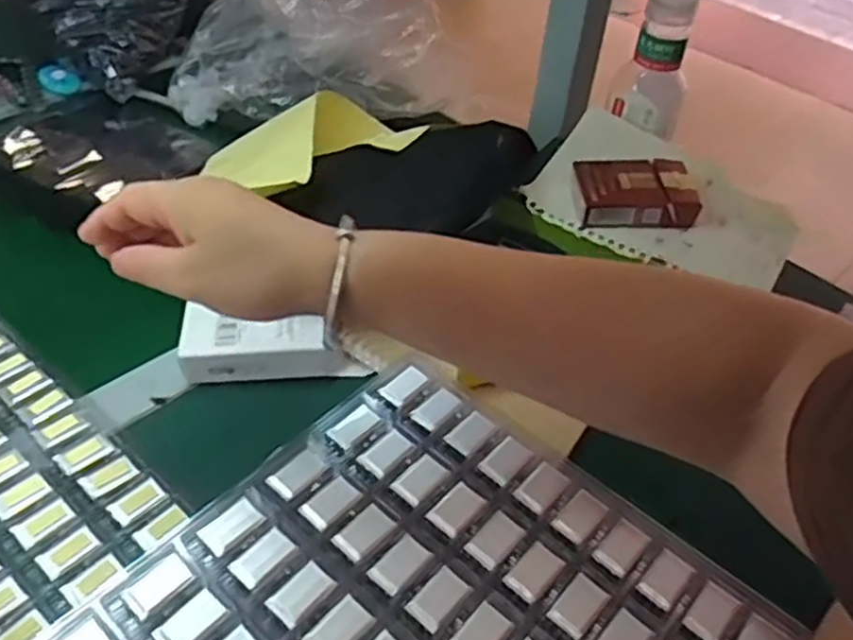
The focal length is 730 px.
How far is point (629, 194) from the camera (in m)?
0.558
